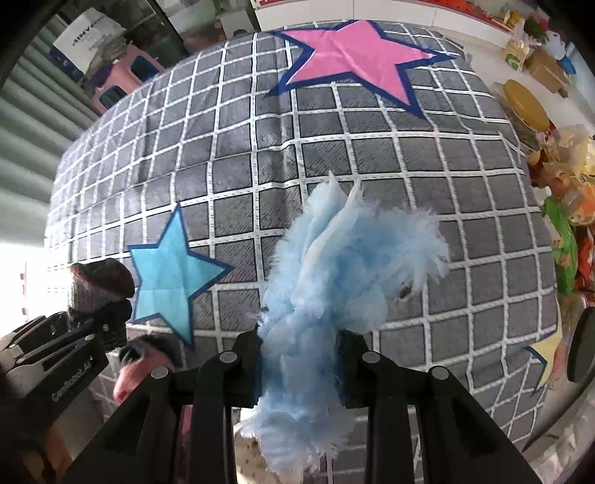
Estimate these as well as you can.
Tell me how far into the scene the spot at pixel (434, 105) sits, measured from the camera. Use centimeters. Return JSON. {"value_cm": 16.8}
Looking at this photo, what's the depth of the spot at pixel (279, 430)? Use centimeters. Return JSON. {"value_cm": 7.2}
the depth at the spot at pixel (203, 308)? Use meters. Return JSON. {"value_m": 0.176}
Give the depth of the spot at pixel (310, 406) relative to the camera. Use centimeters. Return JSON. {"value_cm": 7.0}
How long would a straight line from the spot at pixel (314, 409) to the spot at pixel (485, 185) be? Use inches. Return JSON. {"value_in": 8.5}
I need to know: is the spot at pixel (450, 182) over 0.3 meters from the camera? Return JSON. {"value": false}
